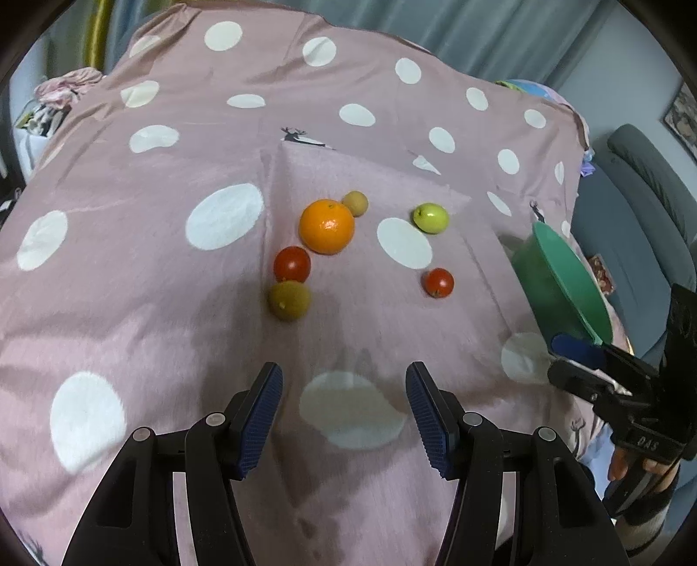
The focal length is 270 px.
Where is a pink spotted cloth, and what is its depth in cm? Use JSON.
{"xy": [153, 219], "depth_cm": 17.8}
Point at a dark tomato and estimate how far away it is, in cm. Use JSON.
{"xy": [291, 264], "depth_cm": 18.4}
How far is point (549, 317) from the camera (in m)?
0.24
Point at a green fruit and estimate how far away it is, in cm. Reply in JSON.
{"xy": [429, 217], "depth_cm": 28.0}
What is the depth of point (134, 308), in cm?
13.6
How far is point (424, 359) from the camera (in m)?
0.21
